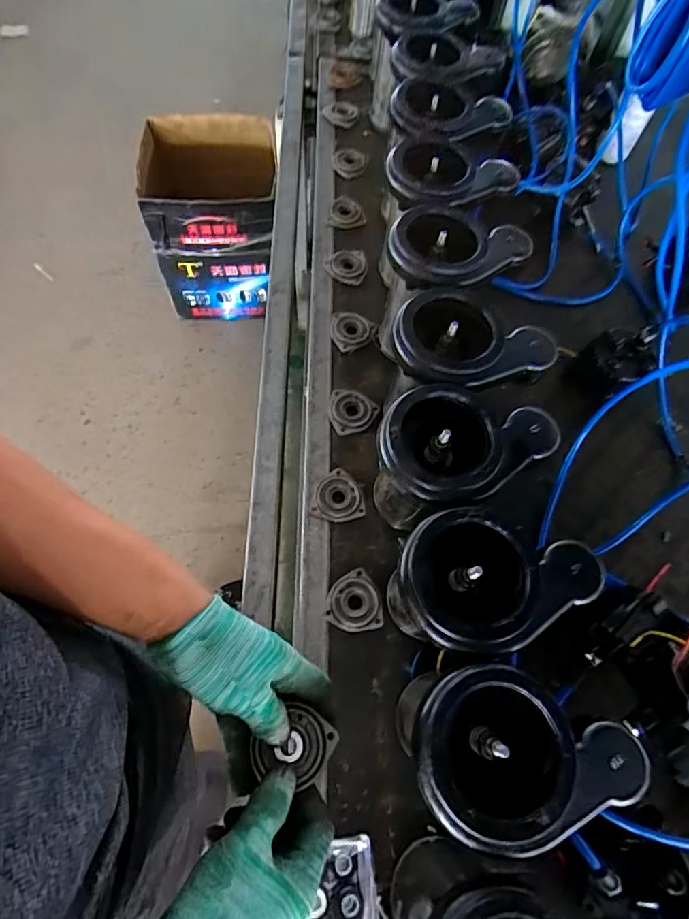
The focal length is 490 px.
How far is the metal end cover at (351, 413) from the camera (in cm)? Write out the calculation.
Edge pixels: (328, 413), (379, 413)
Actual span ~ 7.0 cm
Span in the image = 379 - 328 = 51 px
Distance = focal length * actual span / span in the image = 490 * 7.0 / 51 = 67.3 cm
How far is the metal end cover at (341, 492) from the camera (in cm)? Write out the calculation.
Edge pixels: (337, 468), (337, 524)
Actual span ~ 7.0 cm
Span in the image = 524 - 468 = 56 px
Distance = focal length * actual span / span in the image = 490 * 7.0 / 56 = 61.2 cm
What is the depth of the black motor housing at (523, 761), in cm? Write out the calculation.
Edge pixels: (405, 751), (647, 753)
Actual span ~ 18.8 cm
Span in the image = sqrt((647 - 405)**2 + (753 - 751)**2) = 242 px
Distance = focal length * actual span / span in the image = 490 * 18.8 / 242 = 38.1 cm
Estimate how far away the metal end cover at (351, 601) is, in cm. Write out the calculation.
Edge pixels: (356, 568), (356, 634)
Actual span ~ 7.6 cm
Span in the image = 634 - 568 = 66 px
Distance = focal length * actual span / span in the image = 490 * 7.6 / 66 = 56.4 cm
